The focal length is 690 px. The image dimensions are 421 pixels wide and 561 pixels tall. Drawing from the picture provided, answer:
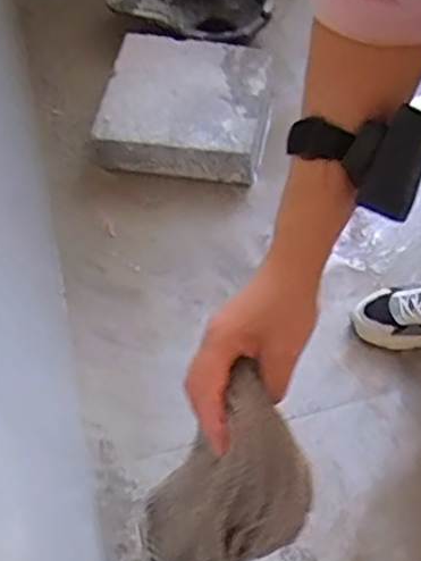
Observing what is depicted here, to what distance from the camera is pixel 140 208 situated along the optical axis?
1.33m

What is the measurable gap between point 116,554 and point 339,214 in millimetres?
733

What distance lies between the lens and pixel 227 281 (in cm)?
123.7

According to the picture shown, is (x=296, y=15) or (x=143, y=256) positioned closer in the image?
(x=143, y=256)

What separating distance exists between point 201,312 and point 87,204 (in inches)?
12.60

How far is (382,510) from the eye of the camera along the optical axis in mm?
999

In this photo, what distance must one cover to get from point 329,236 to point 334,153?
0.190ft

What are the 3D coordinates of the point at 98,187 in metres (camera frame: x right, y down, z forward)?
(-0.221, -0.182, 1.360)

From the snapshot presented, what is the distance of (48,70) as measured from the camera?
1483 mm

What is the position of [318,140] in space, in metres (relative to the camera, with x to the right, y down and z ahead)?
(0.072, -0.093, 0.459)

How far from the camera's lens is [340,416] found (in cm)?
107.7

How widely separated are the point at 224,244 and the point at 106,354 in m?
0.29

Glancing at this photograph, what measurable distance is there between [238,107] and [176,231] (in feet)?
0.83

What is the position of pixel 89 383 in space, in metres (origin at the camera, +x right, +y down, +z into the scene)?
(-0.200, 0.169, 1.138)

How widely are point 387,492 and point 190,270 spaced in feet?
1.64

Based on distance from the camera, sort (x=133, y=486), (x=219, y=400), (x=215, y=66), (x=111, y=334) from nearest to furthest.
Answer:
(x=219, y=400)
(x=133, y=486)
(x=111, y=334)
(x=215, y=66)

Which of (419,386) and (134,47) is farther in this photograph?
(134,47)

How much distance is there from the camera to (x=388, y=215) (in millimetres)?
447

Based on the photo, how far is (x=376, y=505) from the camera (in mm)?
1002

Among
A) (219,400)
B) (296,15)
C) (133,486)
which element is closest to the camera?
(219,400)

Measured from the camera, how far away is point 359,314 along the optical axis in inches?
44.12

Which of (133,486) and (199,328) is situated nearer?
(133,486)

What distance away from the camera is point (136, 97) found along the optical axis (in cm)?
130.4
